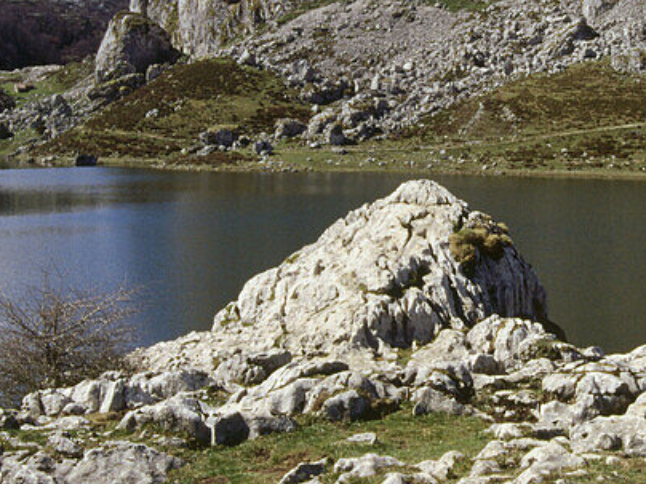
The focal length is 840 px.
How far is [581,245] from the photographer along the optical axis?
71.6m

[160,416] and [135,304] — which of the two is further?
[135,304]

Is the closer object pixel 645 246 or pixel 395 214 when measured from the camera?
pixel 395 214

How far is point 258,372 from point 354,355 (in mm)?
3970

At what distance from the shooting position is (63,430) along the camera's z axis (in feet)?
79.2

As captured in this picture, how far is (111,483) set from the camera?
19282 mm

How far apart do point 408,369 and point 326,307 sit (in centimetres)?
876

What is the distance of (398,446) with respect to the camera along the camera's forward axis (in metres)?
21.8

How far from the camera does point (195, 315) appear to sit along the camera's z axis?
185ft

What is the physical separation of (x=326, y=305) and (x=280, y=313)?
2701 millimetres

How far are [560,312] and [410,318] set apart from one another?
19.5m

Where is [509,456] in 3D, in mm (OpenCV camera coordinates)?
(4469, 5041, 19904)

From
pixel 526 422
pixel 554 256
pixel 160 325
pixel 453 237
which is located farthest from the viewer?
pixel 554 256

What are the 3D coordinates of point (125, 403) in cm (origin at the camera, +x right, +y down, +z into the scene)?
(-561, 471, 2710)

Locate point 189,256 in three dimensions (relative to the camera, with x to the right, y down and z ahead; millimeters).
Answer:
(-11093, 1065, 77102)

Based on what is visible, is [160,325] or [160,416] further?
[160,325]

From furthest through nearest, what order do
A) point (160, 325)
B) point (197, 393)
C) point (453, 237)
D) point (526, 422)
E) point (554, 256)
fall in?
point (554, 256) > point (160, 325) > point (453, 237) > point (197, 393) > point (526, 422)

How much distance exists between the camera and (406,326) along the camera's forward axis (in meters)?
34.8

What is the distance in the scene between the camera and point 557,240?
74.3 metres

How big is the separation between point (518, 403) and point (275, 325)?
15392mm

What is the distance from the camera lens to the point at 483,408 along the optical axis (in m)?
25.0

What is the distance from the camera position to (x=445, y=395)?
25432mm

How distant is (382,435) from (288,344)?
13472mm
